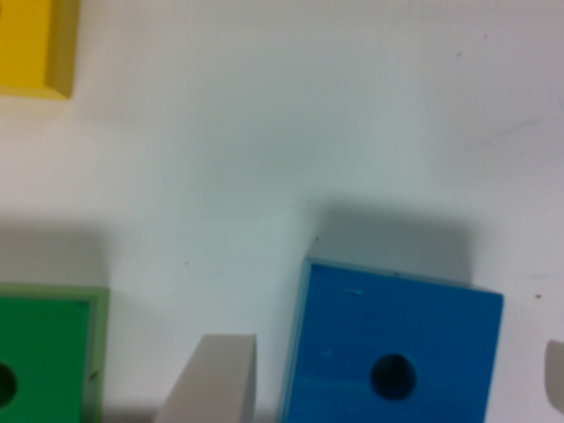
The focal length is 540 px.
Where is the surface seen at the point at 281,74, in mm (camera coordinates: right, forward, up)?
(-1, 218, 54)

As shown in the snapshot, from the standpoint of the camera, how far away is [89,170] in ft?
0.701

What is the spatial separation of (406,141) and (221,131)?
75 mm

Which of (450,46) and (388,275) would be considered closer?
(388,275)

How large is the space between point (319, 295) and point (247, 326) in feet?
0.142

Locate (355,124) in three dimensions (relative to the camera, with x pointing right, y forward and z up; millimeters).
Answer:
(29, 220, 35)

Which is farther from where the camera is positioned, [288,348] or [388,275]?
[288,348]

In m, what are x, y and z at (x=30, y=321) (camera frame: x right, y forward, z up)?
(-0.085, 0.184, -0.038)

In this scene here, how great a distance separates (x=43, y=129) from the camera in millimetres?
213

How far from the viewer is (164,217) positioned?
215 mm

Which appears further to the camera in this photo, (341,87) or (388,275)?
(341,87)

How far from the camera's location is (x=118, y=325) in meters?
0.214

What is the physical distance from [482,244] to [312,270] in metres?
0.079

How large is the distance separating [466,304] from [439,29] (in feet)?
0.364

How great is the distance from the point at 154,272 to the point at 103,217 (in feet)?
0.096

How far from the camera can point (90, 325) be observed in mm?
189

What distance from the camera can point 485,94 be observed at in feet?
0.732

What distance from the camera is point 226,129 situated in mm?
217

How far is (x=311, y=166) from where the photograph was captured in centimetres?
21.9

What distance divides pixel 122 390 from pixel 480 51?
0.198m

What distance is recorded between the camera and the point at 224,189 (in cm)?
21.7
